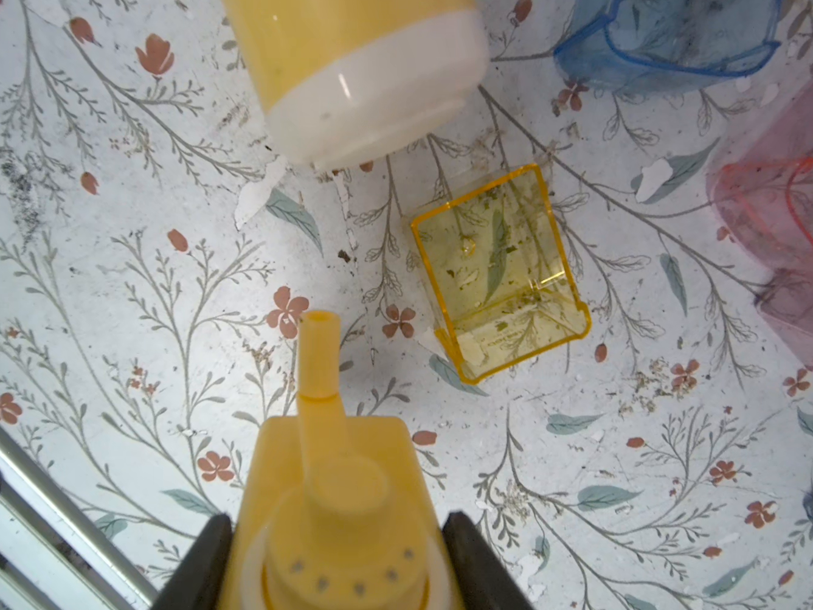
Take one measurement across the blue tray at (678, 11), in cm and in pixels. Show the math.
Physical size ≈ 7.6 cm
Edges: (571, 18), (779, 18)
Size in pixels = 779 - 571 = 208 px
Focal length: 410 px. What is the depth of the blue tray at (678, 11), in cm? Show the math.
Distance from the camera = focal length * physical size / size in pixels = 410 * 7.6 / 208 = 15.0 cm
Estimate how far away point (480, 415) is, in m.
0.18
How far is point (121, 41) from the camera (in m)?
0.14
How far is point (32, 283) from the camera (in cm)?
16.1
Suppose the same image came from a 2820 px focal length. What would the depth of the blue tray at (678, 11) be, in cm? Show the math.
Distance from the camera = focal length * physical size / size in pixels = 2820 * 7.6 / 208 = 103.0 cm
